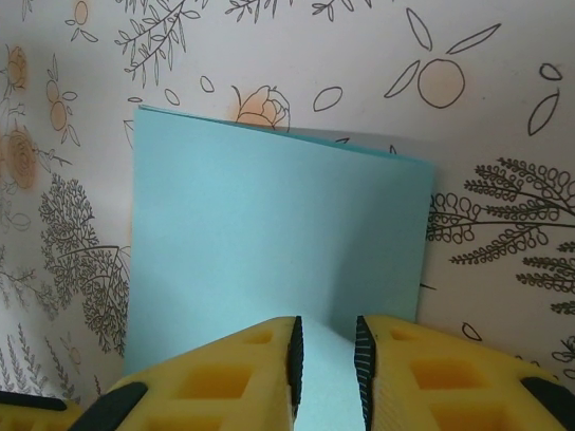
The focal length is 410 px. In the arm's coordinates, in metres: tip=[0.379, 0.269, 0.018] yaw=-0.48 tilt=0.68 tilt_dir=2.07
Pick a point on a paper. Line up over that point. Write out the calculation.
Paper: at (262, 225)
Going straight down, the gripper lands at: (342, 327)
Offset right in the image ≈ -0.023 m
Offset up in the image ≈ 0.023 m
Image right, in the arm's axes = (cos(yaw), sin(yaw)) = (cos(-0.48), sin(-0.48)) = (0.887, -0.462)
Image up, in the arm's axes = (-sin(yaw), cos(yaw)) = (0.462, 0.887)
Move = offset right · image right + offset up · image up = -0.023 · (0.887, -0.462) + 0.023 · (0.462, 0.887) = (-0.010, 0.031) m
Target = tip + move = (0.379, 0.269) + (-0.010, 0.031) = (0.369, 0.300) m
Distance to move = √((-0.010)² + 0.031²) = 0.033 m
Lined up already (within 0.02 m)? 0.033 ≥ 0.02, so no
